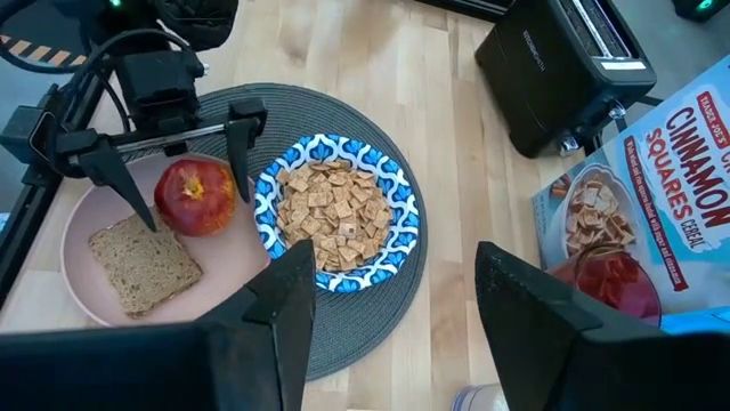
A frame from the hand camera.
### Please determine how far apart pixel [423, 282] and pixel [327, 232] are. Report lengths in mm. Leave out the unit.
136

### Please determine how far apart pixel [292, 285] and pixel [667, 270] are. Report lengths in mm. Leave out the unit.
396

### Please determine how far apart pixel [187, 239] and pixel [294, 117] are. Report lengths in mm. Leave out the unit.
208

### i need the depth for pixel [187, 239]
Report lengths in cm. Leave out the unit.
39.8

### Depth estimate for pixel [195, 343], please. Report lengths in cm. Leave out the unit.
4.2

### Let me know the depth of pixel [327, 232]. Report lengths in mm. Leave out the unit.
413

